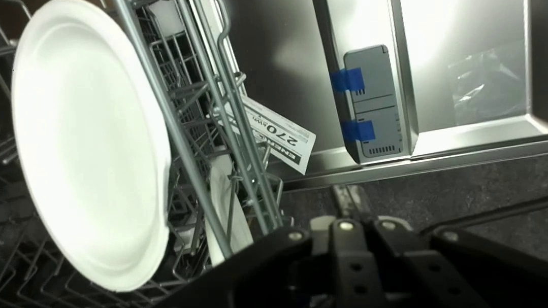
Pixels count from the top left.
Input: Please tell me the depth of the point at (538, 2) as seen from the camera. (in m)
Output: 0.582 m
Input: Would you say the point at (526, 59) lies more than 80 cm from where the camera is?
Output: No
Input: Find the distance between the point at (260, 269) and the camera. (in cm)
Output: 10.2 cm
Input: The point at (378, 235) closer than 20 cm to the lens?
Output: Yes
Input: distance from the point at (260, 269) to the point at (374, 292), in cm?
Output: 3.1 cm
